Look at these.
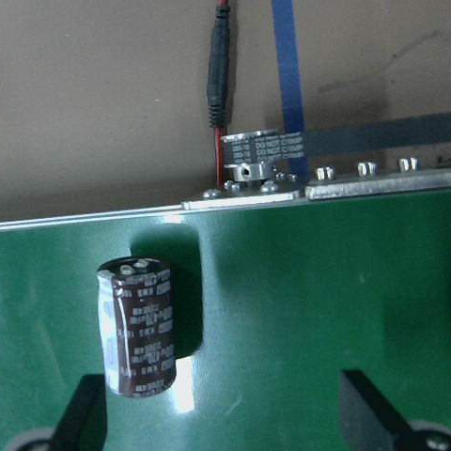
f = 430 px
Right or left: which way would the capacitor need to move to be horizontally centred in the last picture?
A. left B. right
B
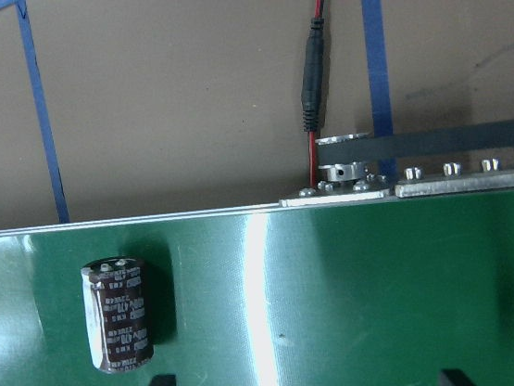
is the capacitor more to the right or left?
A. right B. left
B
